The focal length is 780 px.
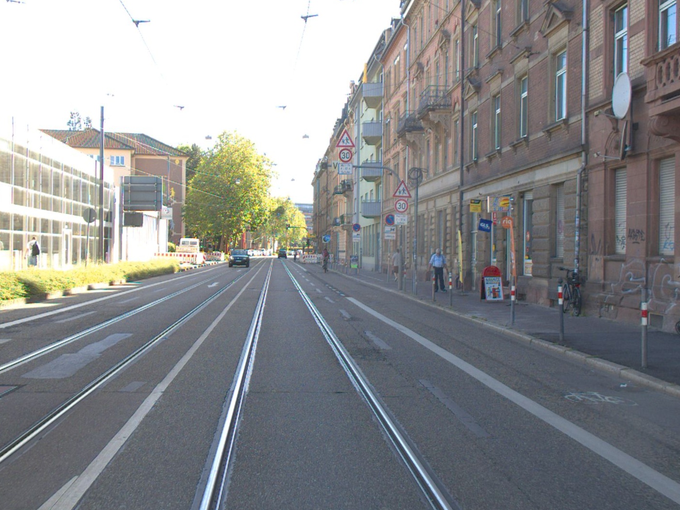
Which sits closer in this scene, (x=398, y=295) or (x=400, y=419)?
(x=400, y=419)

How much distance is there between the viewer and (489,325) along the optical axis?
17.7m

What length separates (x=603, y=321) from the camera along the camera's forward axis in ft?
57.6

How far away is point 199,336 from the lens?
44.6 ft

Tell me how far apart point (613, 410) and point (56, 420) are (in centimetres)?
557

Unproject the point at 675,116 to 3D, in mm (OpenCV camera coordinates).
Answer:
(6150, -2434, 14560)

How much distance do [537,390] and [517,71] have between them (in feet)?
59.3

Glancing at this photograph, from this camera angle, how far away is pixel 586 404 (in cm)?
850

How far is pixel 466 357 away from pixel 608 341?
3162mm

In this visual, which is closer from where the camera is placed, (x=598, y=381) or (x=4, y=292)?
(x=598, y=381)

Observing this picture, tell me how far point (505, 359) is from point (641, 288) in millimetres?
6254

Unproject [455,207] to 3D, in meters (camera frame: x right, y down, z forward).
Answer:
(5.06, -2.00, 34.53)

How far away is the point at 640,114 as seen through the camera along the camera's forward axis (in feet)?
55.8

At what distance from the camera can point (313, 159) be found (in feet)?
124

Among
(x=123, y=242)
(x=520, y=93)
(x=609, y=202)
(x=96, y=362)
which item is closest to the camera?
(x=96, y=362)

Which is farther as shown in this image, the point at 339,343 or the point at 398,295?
the point at 398,295

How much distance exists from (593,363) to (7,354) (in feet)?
28.2

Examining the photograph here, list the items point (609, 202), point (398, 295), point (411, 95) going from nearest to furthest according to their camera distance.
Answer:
point (609, 202)
point (398, 295)
point (411, 95)

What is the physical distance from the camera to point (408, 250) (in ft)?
149

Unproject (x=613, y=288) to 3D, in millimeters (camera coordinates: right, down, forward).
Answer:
(6323, 744, 18355)

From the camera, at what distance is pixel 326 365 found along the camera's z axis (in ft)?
35.0

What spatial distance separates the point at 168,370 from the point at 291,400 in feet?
7.75

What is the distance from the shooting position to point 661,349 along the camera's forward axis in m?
12.5
